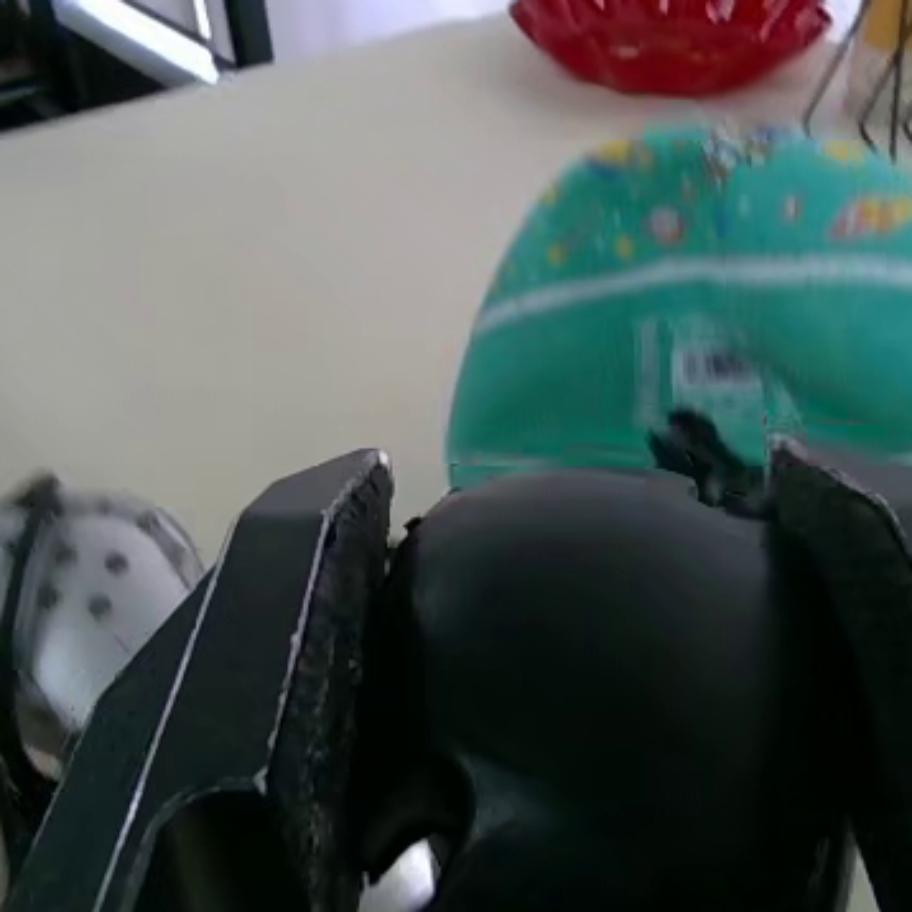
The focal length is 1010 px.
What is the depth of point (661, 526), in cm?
7.8
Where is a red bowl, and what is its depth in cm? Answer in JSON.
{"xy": [638, 29], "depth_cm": 84.1}
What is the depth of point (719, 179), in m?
0.26
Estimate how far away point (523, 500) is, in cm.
8.0
